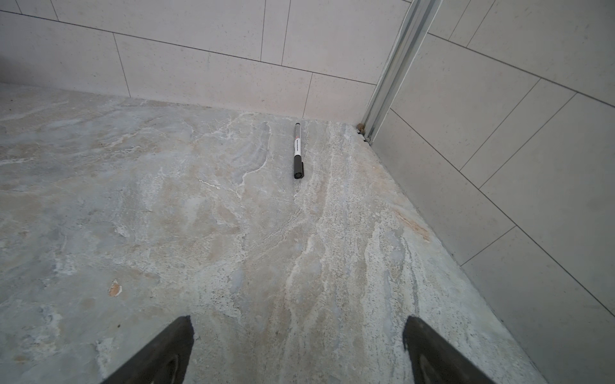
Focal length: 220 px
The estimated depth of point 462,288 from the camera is 22.6 centimeters.
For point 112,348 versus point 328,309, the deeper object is point 328,309.
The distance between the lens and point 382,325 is 18.0 centimeters.
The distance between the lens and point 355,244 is 23.4 centimeters.
